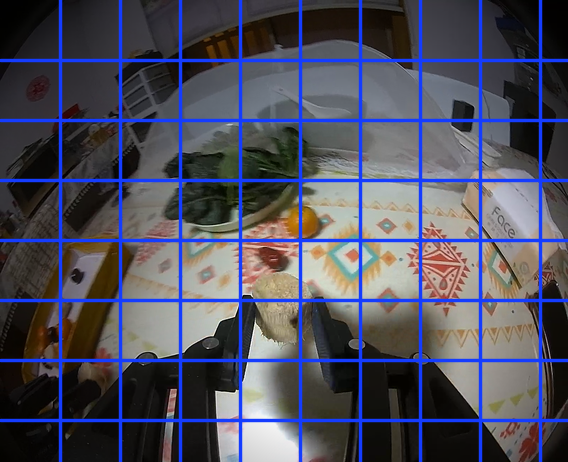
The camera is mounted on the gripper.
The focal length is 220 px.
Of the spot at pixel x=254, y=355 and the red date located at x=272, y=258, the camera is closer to the spot at pixel x=254, y=355.
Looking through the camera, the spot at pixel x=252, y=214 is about 245 millimeters away.
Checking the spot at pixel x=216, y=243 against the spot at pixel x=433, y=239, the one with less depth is the spot at pixel x=433, y=239.
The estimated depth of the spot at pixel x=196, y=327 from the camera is 189 millimeters.
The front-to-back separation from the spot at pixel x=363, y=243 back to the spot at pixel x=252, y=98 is 162 millimeters.
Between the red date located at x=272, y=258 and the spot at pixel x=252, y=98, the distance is 360 millimeters.
